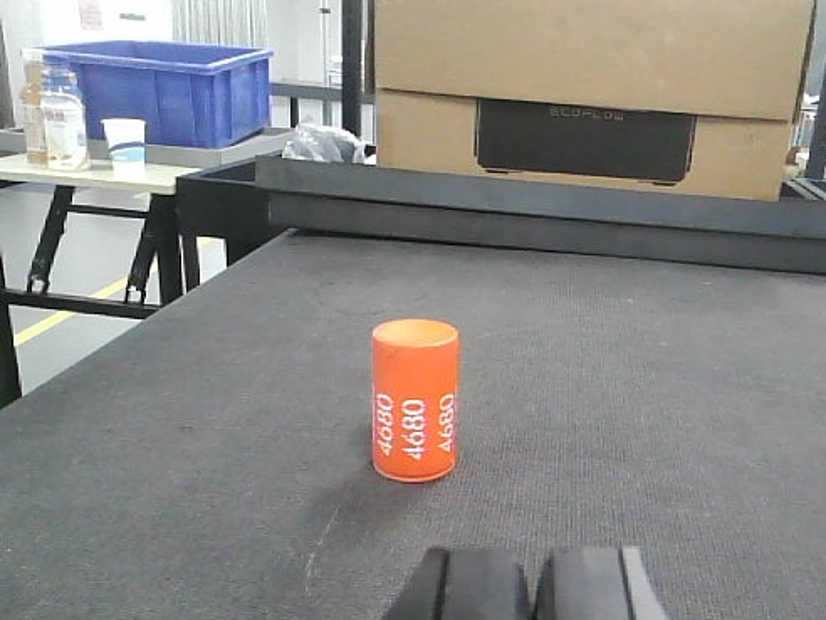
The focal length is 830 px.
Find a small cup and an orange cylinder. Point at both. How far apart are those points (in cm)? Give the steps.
Small cup: at (125, 138), depth ≈ 145.2 cm
Orange cylinder: at (413, 399), depth ≈ 43.2 cm
Difference across the image ≈ 75.2 cm
Depth difference = 145.2 - 43.2 = 102.0 cm
Total distance = sqrt(difference across the image^2 + depth difference^2) = sqrt(75.2^2 + 102.0^2) = 126.7 cm
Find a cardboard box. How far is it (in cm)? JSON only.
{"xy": [590, 86], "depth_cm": 91.1}
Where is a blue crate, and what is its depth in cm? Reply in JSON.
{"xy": [160, 89], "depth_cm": 152.2}
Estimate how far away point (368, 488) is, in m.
0.444
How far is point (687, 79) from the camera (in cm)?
90.7
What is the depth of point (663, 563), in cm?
39.9
